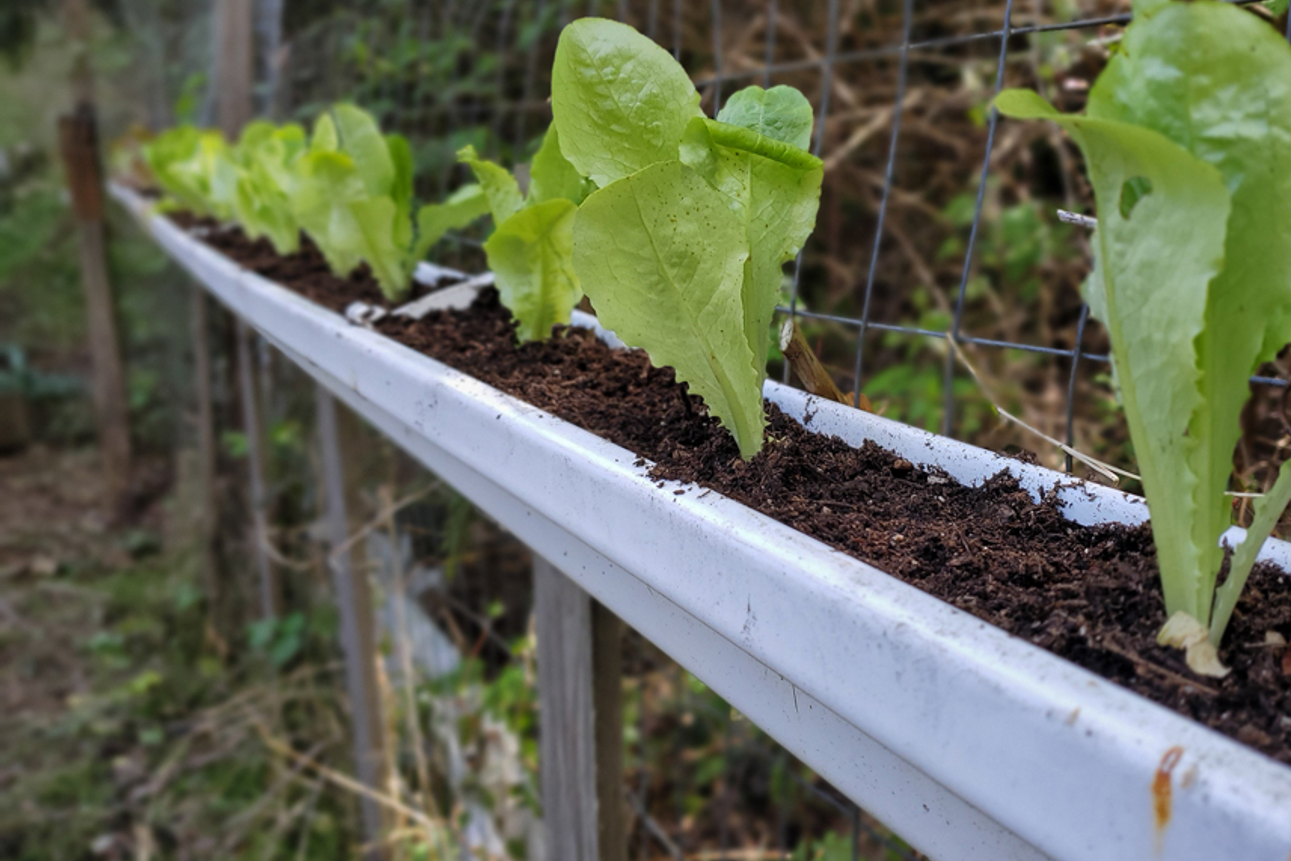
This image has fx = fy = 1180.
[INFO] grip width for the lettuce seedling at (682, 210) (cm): 8.4
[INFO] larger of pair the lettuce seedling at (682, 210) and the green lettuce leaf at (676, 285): lettuce seedling
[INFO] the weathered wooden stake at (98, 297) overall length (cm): 92.7
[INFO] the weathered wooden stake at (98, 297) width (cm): 5.8
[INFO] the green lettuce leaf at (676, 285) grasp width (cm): 5.0
